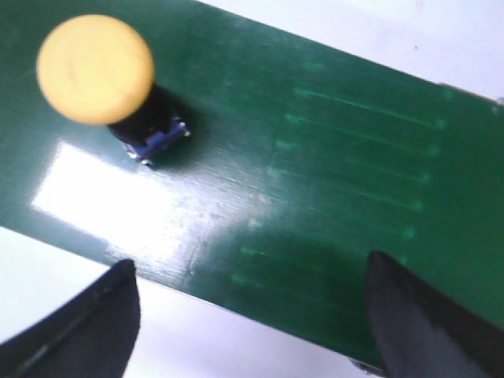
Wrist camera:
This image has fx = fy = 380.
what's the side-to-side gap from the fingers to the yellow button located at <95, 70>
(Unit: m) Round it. Around 0.05m to the left.
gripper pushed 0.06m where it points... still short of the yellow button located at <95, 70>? no
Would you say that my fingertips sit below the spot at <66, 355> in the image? No.
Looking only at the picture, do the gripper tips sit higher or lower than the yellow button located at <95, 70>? The gripper tips are lower in the picture.
